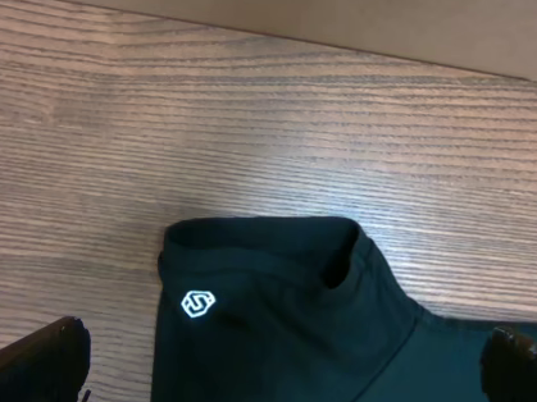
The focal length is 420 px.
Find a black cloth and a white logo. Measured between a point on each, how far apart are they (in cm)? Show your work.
Black cloth: pixel (314, 347), depth ≈ 25.1 cm
White logo: pixel (198, 301), depth ≈ 24.8 cm
Gap across the image ≈ 7.5 cm
Depth gap = 25.1 - 24.8 = 0.3 cm
Straight-line distance = √(gap across the image² + depth gap²) = √(7.5² + 0.3²) = 7.5 cm
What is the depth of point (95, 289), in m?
0.249
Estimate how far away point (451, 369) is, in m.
0.263
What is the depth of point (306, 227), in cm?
26.4
